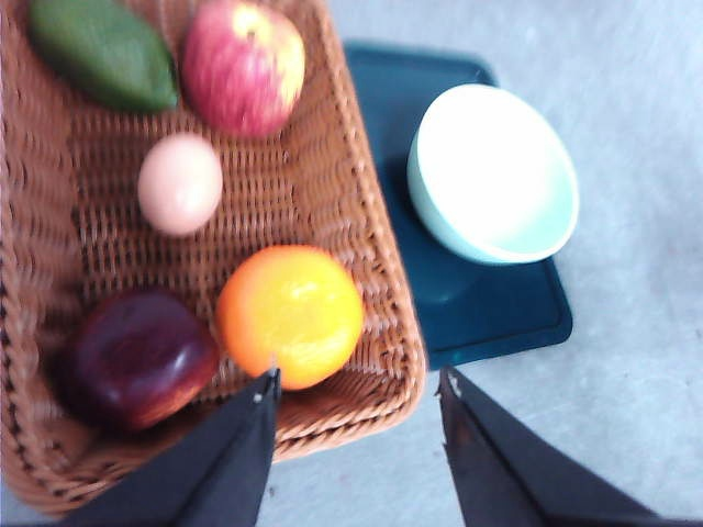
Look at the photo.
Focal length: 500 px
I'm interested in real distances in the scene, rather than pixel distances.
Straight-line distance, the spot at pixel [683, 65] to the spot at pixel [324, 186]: 58.3 centimetres.
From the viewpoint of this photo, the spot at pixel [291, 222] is 33.4 centimetres away.
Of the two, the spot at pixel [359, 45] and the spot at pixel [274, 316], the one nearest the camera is the spot at pixel [274, 316].
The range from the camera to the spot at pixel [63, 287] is 24.9 centimetres.
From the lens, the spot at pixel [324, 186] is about 32.2 centimetres away.
